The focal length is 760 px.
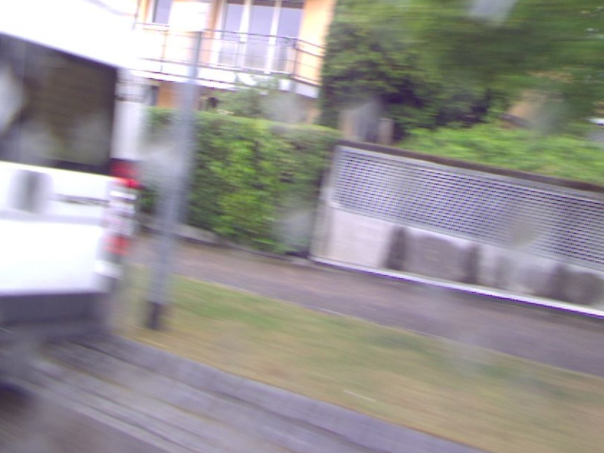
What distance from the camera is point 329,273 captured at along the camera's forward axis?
1120 cm

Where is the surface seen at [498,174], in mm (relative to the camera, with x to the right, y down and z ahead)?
(2627, -670, 9957)

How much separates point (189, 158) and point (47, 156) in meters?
1.50

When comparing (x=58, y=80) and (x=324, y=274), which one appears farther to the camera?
(x=324, y=274)

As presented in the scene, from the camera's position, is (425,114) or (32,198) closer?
(32,198)

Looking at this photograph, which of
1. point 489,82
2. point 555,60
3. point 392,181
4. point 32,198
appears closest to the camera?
point 32,198

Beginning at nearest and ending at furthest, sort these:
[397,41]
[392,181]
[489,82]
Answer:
[397,41], [489,82], [392,181]

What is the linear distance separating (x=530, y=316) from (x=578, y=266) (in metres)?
0.90

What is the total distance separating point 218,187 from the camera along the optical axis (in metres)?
12.0

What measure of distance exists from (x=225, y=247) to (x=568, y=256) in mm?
5603

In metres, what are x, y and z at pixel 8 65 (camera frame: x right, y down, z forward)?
(-1.56, -0.83, 4.07)

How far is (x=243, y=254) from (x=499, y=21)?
25.8 feet

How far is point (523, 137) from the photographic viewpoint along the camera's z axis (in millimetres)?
11339

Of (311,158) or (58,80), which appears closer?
(58,80)

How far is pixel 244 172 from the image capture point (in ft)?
38.2

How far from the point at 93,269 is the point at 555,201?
6.64m

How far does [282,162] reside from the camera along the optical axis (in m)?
11.6

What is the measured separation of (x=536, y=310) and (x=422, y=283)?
5.35ft

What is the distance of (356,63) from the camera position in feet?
39.0

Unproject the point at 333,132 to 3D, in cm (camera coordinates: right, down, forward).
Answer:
(57, -159, 1318)

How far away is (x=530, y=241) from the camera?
9735 millimetres

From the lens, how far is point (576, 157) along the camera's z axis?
1082cm

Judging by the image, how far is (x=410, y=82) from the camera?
11967 millimetres
